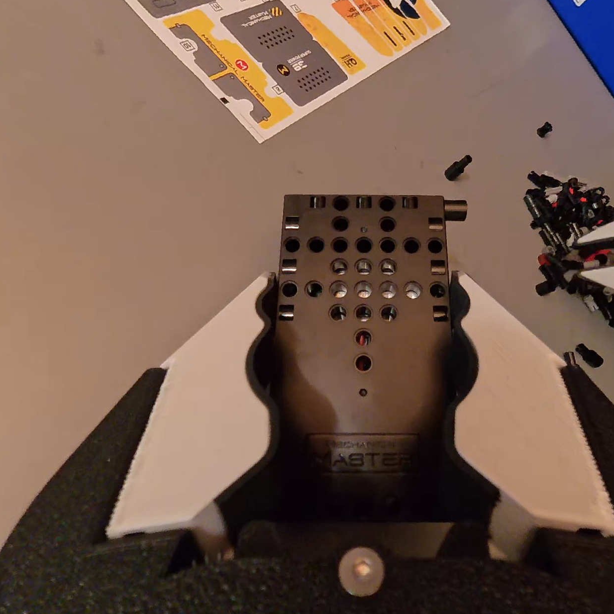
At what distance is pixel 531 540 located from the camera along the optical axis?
0.186ft

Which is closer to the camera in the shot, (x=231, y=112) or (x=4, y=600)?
(x=4, y=600)

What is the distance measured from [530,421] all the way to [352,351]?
59 mm

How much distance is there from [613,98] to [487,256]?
0.286 metres

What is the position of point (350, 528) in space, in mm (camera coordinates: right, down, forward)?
(16, 78, 138)

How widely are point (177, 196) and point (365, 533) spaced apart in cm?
14.0

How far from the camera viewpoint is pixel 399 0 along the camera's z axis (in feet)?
0.832

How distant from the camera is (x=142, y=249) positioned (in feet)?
0.480

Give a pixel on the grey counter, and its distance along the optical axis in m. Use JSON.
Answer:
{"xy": [16, 200], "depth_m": 0.138}

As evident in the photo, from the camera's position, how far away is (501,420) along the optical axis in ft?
0.238

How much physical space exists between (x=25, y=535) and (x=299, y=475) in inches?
2.50

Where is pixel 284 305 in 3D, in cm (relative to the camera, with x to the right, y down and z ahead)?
(-0.6, 0.0, 13.1)

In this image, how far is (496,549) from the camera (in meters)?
0.063

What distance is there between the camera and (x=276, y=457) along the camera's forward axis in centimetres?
7.2

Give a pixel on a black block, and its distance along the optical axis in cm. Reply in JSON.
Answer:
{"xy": [362, 303], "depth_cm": 12.8}

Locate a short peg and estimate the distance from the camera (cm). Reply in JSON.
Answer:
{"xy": [456, 209], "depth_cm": 13.7}

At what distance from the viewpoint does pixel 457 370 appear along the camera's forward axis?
0.101 metres

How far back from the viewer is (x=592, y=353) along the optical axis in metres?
0.210
